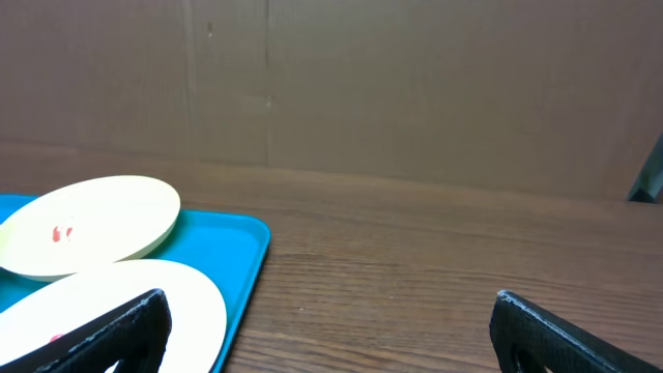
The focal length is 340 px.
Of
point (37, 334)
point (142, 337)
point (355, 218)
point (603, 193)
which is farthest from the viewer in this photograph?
point (603, 193)

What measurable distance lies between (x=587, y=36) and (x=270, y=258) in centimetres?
55.0

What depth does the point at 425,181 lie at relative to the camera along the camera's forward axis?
60.8cm

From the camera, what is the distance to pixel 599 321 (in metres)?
0.33

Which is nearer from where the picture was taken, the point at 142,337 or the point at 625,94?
the point at 142,337

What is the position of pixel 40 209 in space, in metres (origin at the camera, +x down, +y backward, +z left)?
(0.030, -0.411, 0.355)

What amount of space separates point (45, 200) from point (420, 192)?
535mm

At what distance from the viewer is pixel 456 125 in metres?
0.57

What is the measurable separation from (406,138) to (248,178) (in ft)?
0.94

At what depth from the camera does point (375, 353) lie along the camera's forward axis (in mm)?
288

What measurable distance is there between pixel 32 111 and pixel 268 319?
2.294ft

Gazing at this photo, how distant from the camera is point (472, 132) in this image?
0.57 m

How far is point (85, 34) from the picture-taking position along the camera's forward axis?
59.2 cm

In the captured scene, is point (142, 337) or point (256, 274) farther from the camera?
point (256, 274)

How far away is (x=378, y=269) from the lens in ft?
1.27

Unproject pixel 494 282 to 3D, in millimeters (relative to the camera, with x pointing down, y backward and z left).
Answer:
(109, -376, -187)

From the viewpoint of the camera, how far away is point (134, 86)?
2.031ft

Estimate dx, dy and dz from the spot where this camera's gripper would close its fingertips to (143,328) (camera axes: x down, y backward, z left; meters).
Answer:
(0.001, 0.013, 0.045)

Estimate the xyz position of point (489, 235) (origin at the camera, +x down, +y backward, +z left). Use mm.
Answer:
(69, -459, -221)

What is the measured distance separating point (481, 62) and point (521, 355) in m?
0.54

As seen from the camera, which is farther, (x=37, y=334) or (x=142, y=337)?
(x=37, y=334)

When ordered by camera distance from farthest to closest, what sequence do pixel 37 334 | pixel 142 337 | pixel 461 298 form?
1. pixel 461 298
2. pixel 37 334
3. pixel 142 337

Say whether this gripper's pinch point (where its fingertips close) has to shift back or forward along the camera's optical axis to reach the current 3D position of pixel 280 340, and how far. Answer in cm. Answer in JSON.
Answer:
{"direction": "forward", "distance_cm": 20.0}

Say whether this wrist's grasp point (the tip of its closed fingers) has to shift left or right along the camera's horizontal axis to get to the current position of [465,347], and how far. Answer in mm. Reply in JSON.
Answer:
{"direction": "right", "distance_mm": 122}

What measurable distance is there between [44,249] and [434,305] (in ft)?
1.40

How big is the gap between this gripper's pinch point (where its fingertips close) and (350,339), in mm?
230

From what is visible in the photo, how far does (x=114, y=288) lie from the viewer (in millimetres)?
320
